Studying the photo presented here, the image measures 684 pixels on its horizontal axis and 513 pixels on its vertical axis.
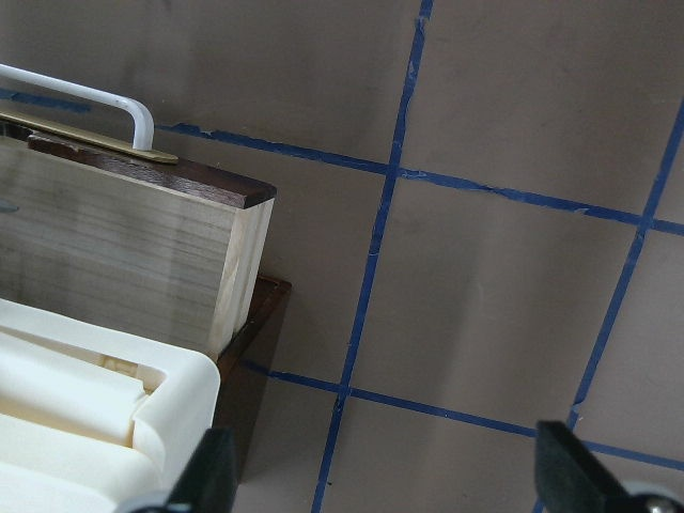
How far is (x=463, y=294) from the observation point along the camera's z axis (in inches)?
19.40

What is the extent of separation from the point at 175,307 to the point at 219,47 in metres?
0.24

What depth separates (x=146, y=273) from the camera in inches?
15.18

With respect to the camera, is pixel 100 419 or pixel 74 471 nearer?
pixel 74 471

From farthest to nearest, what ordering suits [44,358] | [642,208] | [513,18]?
1. [642,208]
2. [513,18]
3. [44,358]

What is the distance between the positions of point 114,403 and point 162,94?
1.078 feet

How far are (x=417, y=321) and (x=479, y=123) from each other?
20.2 cm

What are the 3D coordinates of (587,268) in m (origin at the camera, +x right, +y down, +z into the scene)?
(0.229, 0.015, 0.473)

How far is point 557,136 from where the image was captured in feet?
1.46

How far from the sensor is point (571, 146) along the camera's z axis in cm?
44.7

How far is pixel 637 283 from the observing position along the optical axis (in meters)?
0.47

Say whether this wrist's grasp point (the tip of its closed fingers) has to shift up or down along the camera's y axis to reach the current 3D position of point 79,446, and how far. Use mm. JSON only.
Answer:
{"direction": "down", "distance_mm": 32}

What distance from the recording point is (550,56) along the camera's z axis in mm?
429

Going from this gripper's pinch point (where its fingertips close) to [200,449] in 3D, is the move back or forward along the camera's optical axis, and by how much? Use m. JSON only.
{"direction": "back", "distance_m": 0.030}

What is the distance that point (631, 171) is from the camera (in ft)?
1.47

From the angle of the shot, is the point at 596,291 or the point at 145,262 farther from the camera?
the point at 596,291

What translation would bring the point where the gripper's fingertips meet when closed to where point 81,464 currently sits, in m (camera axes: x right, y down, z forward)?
(-0.133, 0.037, 0.065)

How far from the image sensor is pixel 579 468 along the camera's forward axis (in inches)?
4.62

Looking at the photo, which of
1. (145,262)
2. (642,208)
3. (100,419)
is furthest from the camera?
(642,208)

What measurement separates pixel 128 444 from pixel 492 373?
372 mm

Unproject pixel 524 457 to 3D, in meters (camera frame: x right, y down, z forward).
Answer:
(0.190, 0.221, 0.532)

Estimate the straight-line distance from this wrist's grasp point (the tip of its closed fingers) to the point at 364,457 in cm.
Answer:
42.9

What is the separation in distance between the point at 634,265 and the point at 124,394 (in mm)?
446

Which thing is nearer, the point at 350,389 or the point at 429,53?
the point at 429,53

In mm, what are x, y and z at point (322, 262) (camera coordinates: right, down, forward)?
(-26, 9, 501)

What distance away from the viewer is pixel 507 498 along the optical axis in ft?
1.79

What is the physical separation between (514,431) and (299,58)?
1.430 ft
